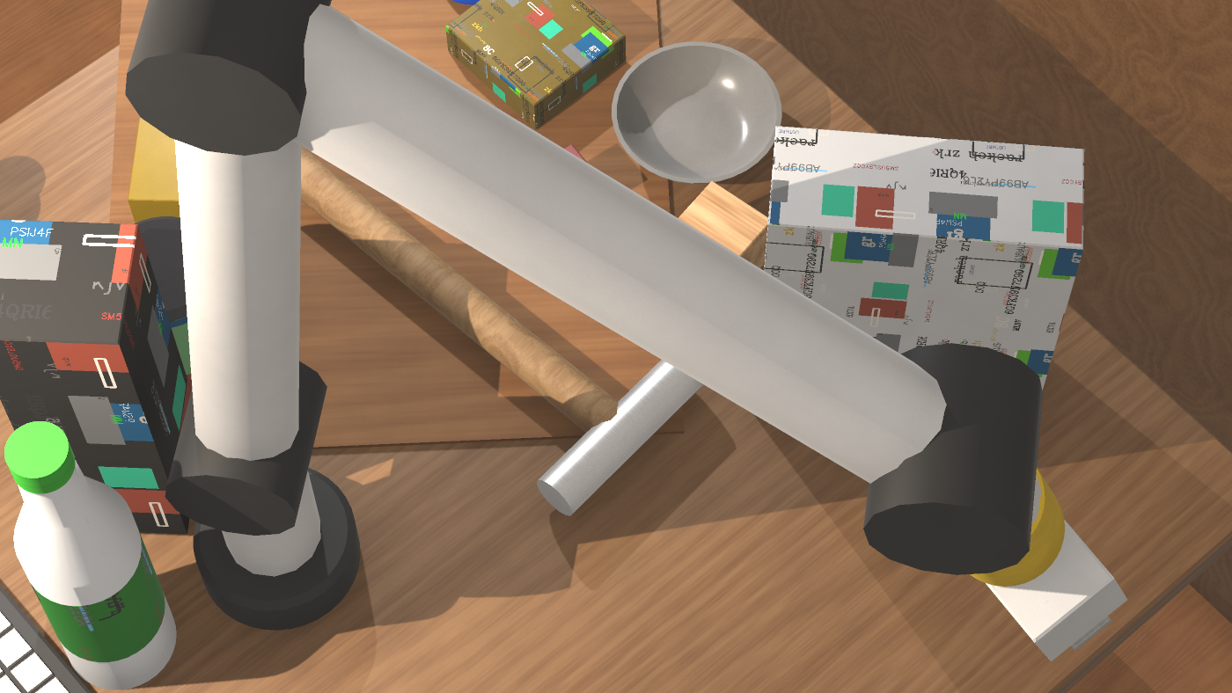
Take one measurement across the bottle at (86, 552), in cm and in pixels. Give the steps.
Physical size ≈ 5.8 cm
Opposite edges: (29, 581), (136, 527)
Size in the image = √((136 − 29)² + (581 − 527)²) = 120 px
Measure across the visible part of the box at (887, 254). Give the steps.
Physical size ≈ 15.7 cm
Opposite edges: (767, 245), (1076, 270)
Size in the image = √((1076 − 767)² + (270 − 245)²) = 310 px
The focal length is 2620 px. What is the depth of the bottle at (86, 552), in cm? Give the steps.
Distance = focal length × physical size ÷ size in the image = 2620 × 5.8 ÷ 120 = 126.6 cm
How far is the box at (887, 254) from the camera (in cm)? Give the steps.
Distance = focal length × physical size ÷ size in the image = 2620 × 15.7 ÷ 310 = 132.7 cm
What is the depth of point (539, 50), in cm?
158.2
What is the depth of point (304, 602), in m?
1.41
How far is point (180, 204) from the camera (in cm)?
110.1
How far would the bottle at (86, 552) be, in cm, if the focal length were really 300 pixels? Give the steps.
Distance = focal length × physical size ÷ size in the image = 300 × 5.8 ÷ 120 = 14.5 cm
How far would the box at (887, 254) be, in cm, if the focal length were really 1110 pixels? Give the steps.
Distance = focal length × physical size ÷ size in the image = 1110 × 15.7 ÷ 310 = 56.2 cm
